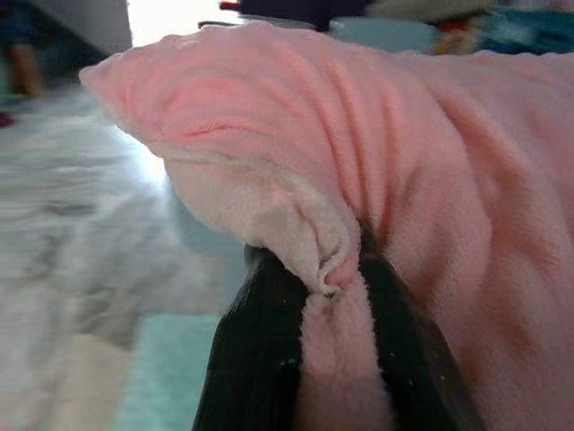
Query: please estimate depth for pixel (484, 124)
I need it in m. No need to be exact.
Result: 0.11
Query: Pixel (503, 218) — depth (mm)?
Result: 89
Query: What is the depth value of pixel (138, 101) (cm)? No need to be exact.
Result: 13
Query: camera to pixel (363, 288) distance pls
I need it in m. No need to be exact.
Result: 0.06
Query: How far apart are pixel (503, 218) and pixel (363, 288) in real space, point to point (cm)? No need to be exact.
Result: 5
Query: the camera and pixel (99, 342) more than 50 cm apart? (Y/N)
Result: Y
